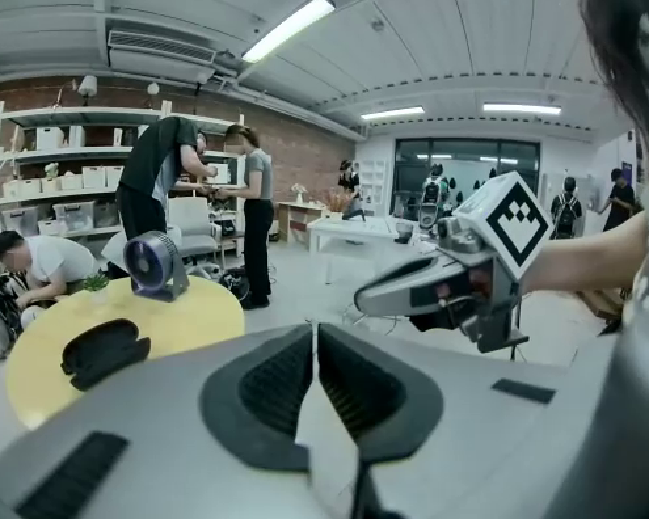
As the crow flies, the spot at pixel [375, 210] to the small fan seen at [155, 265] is 17ft.
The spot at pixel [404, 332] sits 5ft from the camera.
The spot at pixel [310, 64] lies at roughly 6ft from the camera.
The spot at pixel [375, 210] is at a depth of 17ft.
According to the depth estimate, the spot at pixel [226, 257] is 9ft from the camera.
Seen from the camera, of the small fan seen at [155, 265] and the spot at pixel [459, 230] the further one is the small fan seen at [155, 265].
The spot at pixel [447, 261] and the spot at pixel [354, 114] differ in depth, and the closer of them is the spot at pixel [447, 261].
